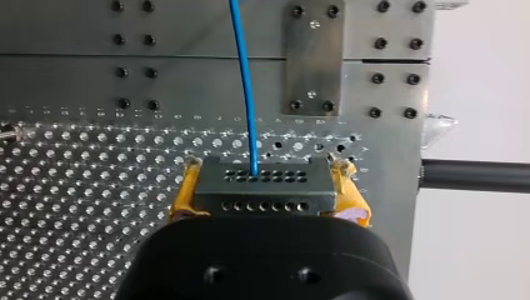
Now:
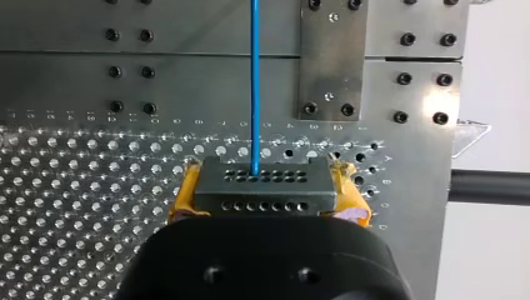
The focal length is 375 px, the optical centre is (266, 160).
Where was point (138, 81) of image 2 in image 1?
[142, 81]
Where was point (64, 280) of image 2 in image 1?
[77, 260]
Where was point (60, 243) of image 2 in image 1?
[74, 226]
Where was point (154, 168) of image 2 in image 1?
[158, 158]
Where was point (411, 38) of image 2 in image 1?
[384, 42]
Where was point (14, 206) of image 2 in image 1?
[32, 193]
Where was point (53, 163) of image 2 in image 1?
[67, 154]
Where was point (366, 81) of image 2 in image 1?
[345, 81]
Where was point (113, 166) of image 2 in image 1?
[121, 157]
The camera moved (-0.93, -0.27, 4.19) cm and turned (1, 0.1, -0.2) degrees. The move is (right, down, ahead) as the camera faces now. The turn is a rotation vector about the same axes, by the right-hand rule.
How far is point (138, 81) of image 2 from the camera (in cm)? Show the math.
Same point in image 1: (142, 81)
Lens distortion: small
Without the rotation = (142, 81) rotated by (-1, -0.1, 0.2) degrees = (142, 87)
Disparity in y = 87 − 81 = 6 px, too small to triangulate
Depth by eye ≈ 33.2 cm
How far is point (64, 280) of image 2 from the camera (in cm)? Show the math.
Same point in image 1: (77, 260)
Lens distortion: small
Without the rotation = (77, 260) rotated by (-1, -0.1, 0.2) degrees = (75, 266)
Disparity in y = 266 − 280 = -14 px
Pixels from centre = 266 − 160 = 106 px
Depth = (focal length × move down − pixels from centre × move ahead) ÷ disparity = (375 × (-0.27) − 106 × 4.19) ÷ (-14) = (-101.25 − 444.14) ÷ (-14) = -545.39 ÷ (-14) = 39.0 cm
